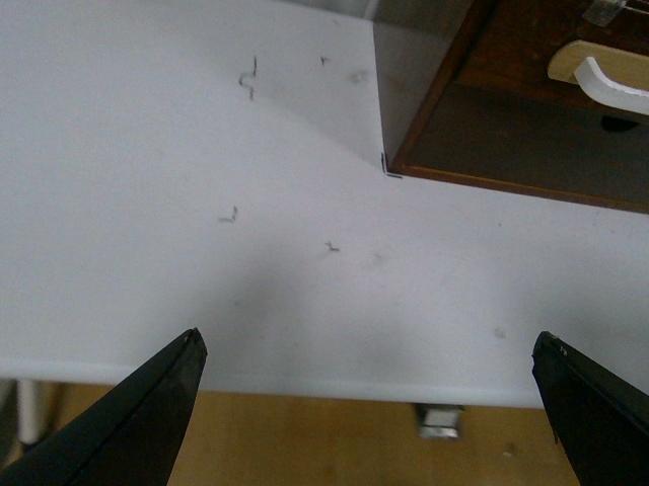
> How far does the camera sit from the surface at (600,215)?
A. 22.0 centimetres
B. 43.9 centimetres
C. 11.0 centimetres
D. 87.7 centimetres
B.
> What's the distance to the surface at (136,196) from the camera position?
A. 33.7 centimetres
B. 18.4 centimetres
A.
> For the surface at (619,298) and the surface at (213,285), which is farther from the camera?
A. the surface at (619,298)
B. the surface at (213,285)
A.
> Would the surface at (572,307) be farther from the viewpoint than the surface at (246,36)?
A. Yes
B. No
B.
